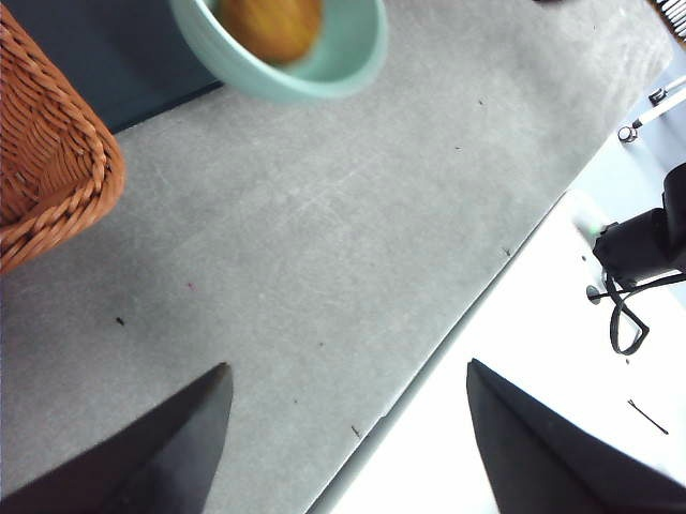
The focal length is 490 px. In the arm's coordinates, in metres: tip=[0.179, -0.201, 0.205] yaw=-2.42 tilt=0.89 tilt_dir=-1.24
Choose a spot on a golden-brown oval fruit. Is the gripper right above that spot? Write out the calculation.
Golden-brown oval fruit: pixel (277, 29)
Where the gripper would land: (215, 440)
Offset right in the picture ≈ -0.003 m
Offset up in the picture ≈ 0.242 m
Picture right, in the arm's axes = (cos(yaw), sin(yaw)) = (cos(-2.42), sin(-2.42)) = (-0.751, -0.661)
Picture up, in the arm's axes = (-sin(yaw), cos(yaw)) = (0.661, -0.751)
Move = offset right * picture right + offset up * picture up = -0.003 * (-0.751, -0.661) + 0.242 * (0.661, -0.751) = (0.162, -0.180) m
Goal = tip + move = (0.179, -0.201) + (0.162, -0.180) = (0.341, -0.381) m
Distance to move = sqrt(0.162^2 + (-0.180)^2) = 0.242 m
Lined up (within 0.02 m)? 0.242 >= 0.02, so no
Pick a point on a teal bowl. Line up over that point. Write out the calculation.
Teal bowl: pixel (344, 61)
Where the gripper would land: (215, 440)
Offset right in the picture ≈ 0.042 m
Offset up in the picture ≈ 0.228 m
Picture right, in the arm's axes = (cos(yaw), sin(yaw)) = (cos(-2.42), sin(-2.42)) = (-0.751, -0.661)
Picture up, in the arm's axes = (-sin(yaw), cos(yaw)) = (0.661, -0.751)
Move = offset right * picture right + offset up * picture up = 0.042 * (-0.751, -0.661) + 0.228 * (0.661, -0.751) = (0.119, -0.199) m
Goal = tip + move = (0.179, -0.201) + (0.119, -0.199) = (0.298, -0.400) m
Distance to move = sqrt(0.119^2 + (-0.199)^2) = 0.232 m
Lined up to begin with (within 0.02 m)? 0.232 >= 0.02, so no
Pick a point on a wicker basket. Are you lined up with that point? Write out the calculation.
Wicker basket: pixel (62, 176)
Where the gripper would land: (215, 440)
Offset right in the picture ≈ -0.099 m
Offset up in the picture ≈ 0.119 m
Picture right, in the arm's axes = (cos(yaw), sin(yaw)) = (cos(-2.42), sin(-2.42)) = (-0.751, -0.661)
Picture up, in the arm's axes = (-sin(yaw), cos(yaw)) = (0.661, -0.751)
Move = offset right * picture right + offset up * picture up = -0.099 * (-0.751, -0.661) + 0.119 * (0.661, -0.751) = (0.153, -0.024) m
Goal = tip + move = (0.179, -0.201) + (0.153, -0.024) = (0.332, -0.225) m
Distance to move = sqrt(0.153^2 + (-0.024)^2) = 0.155 m
Lined up (within 0.02 m)? 0.155 >= 0.02, so no
